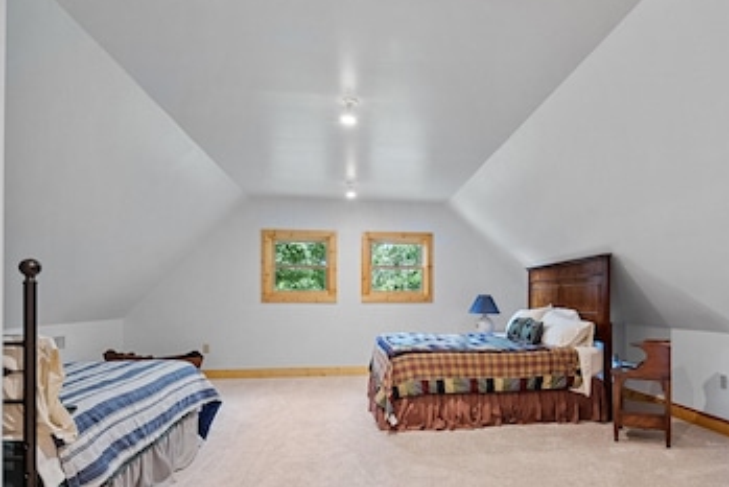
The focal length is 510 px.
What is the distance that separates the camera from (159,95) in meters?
3.72

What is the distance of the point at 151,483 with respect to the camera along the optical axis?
2887 mm

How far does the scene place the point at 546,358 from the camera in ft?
13.8

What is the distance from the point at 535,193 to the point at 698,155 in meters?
1.98

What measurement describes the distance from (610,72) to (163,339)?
608 cm

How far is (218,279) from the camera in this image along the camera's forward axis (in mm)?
7103

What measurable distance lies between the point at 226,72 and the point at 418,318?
4.73 metres

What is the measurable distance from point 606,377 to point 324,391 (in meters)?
3.13

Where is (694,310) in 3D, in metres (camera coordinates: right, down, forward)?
(2.67, 0.54, 3.80)

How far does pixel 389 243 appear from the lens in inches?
289

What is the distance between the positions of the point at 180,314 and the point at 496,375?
4.48 metres

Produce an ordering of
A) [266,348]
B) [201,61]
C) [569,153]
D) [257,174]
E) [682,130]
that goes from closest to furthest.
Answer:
[682,130]
[201,61]
[569,153]
[257,174]
[266,348]

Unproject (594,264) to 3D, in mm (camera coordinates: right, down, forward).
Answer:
(2160, 208, 4555)

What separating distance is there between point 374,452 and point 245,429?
4.39 ft

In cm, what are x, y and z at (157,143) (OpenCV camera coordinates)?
(-153, -73, 424)

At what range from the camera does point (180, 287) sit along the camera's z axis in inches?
276

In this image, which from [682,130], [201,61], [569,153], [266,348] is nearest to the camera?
[682,130]

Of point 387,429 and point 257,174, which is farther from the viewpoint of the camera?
point 257,174

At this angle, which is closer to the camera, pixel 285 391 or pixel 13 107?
pixel 13 107

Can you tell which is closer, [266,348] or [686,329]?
[686,329]

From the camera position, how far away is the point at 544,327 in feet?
15.8

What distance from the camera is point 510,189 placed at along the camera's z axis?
16.6 feet

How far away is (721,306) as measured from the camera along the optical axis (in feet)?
11.3
